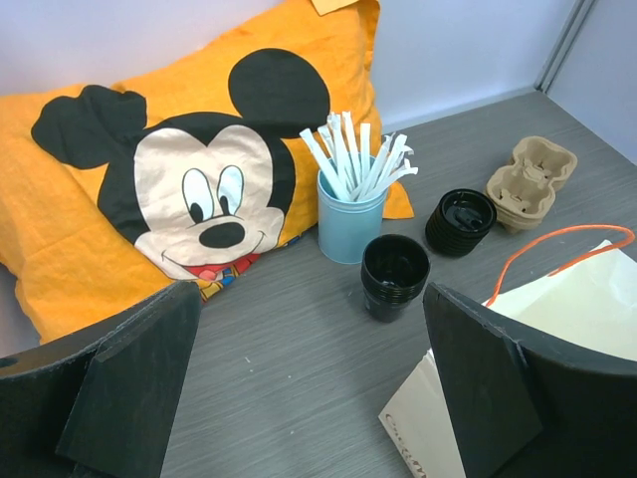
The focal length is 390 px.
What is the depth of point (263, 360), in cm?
56.8
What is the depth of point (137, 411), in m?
0.098
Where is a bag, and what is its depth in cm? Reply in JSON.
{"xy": [584, 304], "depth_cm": 38.7}
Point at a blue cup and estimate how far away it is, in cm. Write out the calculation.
Pixel: (348, 224)
Opposite edges: (318, 215), (380, 225)
Apparent size = √((380 - 318)² + (225 - 215)²) = 63 px
Physical size ≈ 9.8 cm
Distance = focal length · physical size / apparent size = 390 · 9.8 / 63 = 60.7 cm
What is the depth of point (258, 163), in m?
0.570
